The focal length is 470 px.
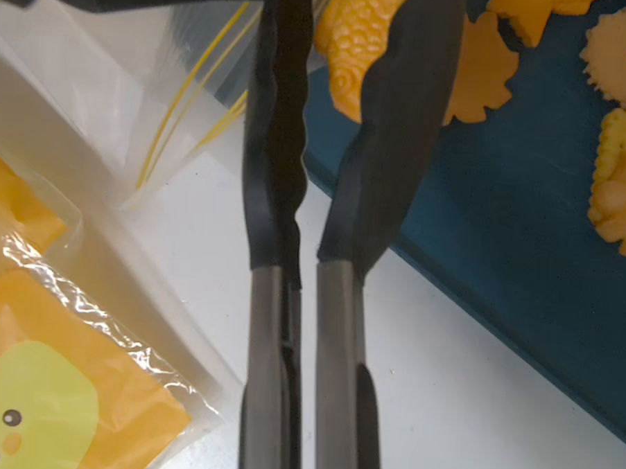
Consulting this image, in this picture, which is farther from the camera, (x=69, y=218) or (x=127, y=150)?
(x=127, y=150)

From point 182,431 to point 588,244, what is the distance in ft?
0.68

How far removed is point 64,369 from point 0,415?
3.5 cm

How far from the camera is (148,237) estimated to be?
0.723 feet

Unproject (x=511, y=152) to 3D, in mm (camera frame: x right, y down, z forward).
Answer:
(92, -35, 222)

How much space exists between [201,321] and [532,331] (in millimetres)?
154

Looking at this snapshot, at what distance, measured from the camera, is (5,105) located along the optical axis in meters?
0.22

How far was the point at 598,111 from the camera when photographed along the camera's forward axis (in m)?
0.22

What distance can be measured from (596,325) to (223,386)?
0.17 metres

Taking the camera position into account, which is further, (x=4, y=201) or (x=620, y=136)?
(x=620, y=136)

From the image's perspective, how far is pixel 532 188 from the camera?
221 millimetres

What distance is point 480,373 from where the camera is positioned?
217mm

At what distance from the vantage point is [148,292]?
0.716 feet

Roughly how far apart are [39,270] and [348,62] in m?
0.14

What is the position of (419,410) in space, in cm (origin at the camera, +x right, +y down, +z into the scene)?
(5.0, 7.7, 21.6)

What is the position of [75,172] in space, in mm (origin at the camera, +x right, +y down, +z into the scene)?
(-114, -27, 222)

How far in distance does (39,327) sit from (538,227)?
8.83 inches

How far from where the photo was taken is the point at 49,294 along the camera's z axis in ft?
0.61

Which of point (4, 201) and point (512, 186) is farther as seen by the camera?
point (512, 186)

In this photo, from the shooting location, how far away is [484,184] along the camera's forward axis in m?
0.22

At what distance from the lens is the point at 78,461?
19.5cm
